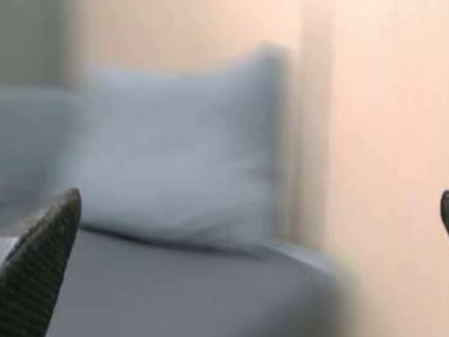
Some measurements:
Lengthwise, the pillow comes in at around 57.6 cm.
